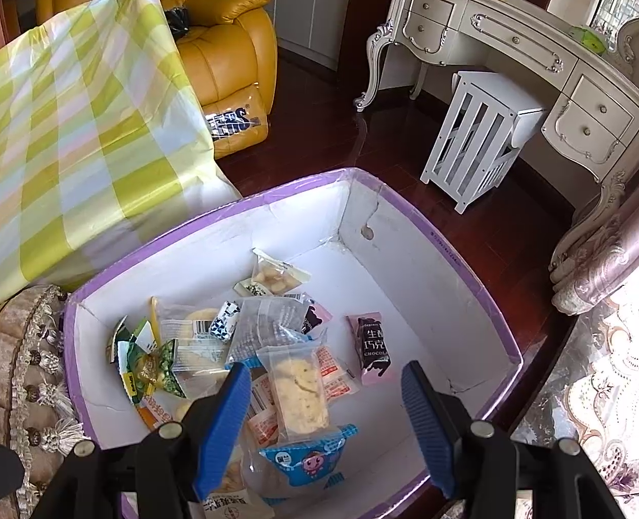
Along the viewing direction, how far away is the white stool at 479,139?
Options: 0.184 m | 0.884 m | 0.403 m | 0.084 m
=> 0.884 m
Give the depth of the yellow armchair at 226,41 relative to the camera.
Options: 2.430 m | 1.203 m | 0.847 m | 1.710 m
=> 0.847 m
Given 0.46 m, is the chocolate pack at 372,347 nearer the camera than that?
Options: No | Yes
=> Yes
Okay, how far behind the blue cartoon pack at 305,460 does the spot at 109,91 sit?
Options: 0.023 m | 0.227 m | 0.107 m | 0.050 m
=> 0.107 m
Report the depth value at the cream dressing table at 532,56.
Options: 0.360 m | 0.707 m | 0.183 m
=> 0.707 m
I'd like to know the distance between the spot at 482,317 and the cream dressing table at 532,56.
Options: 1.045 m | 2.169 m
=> 1.045 m
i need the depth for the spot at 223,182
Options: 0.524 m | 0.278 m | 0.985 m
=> 0.278 m
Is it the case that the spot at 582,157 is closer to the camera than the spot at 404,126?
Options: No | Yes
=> Yes
